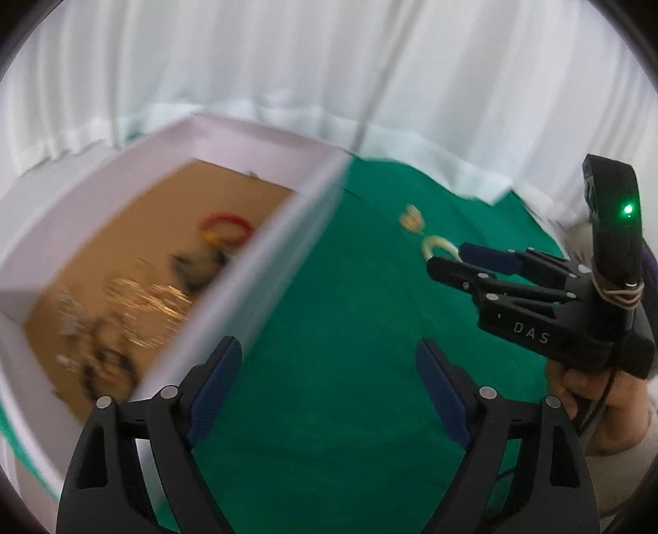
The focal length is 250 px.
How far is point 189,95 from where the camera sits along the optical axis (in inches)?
16.35

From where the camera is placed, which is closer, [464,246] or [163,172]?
[464,246]

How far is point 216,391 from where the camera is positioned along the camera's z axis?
3.21 inches

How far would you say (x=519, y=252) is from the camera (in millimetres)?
153

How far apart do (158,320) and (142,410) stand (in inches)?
7.67

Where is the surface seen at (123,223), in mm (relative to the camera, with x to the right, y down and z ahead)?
(-302, -73, 283)

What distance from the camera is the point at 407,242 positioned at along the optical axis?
38.4cm

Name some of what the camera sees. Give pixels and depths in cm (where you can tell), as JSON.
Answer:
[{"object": "green cloth", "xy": [330, 312], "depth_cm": 27.8}, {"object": "white box", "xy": [255, 262], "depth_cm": 17.6}, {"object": "red bead bracelet", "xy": [225, 224]}]

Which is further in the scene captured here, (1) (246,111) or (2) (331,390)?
(1) (246,111)

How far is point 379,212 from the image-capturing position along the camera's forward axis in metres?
0.419

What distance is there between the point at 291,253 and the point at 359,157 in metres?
0.394

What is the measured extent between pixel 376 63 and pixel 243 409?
1.971 feet

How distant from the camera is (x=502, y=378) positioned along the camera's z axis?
255 mm

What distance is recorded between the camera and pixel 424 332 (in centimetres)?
28.3

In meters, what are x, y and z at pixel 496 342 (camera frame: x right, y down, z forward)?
(0.244, 0.100, 0.291)

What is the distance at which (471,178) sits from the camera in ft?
1.719

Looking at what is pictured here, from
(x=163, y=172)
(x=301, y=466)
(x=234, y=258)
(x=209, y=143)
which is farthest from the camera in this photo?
(x=209, y=143)

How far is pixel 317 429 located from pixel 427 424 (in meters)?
0.112
